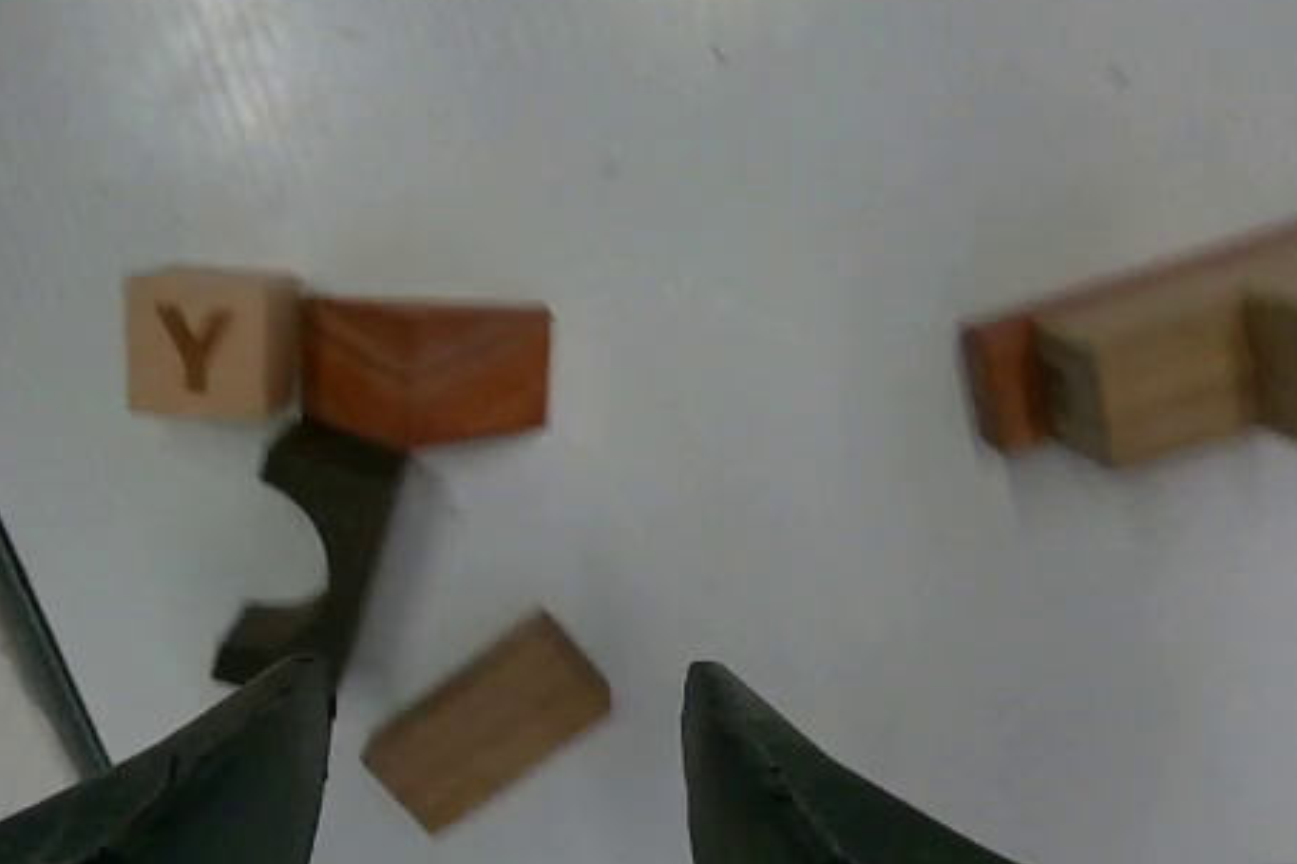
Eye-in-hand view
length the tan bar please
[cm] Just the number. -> 6.1
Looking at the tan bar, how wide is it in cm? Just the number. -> 3.2
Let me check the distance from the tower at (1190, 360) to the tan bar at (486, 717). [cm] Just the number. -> 17.3
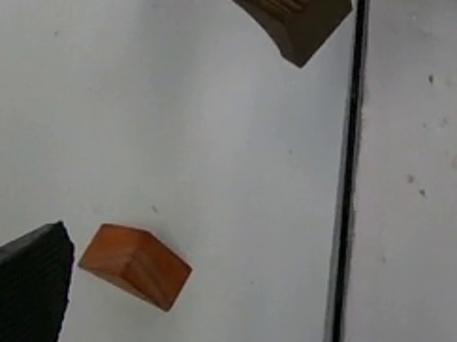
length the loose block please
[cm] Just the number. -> 5.8
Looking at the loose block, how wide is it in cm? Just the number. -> 3.2
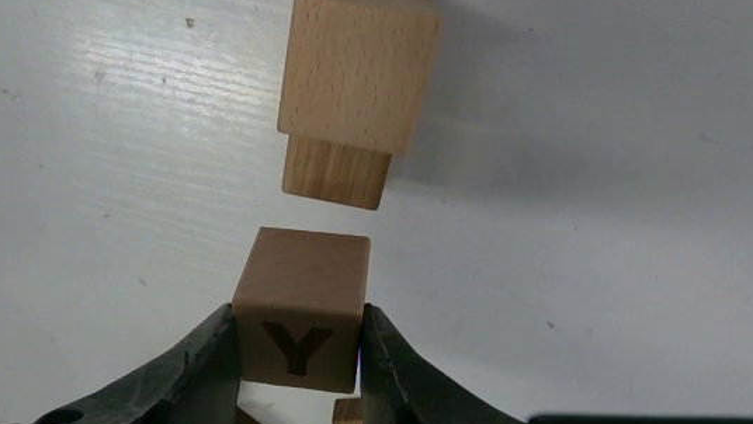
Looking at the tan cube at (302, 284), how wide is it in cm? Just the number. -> 3.1
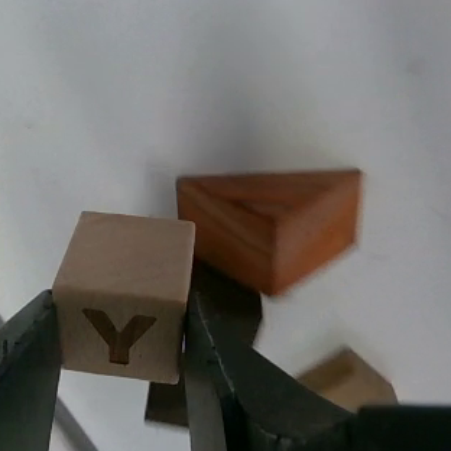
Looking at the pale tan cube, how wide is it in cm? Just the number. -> 3.0
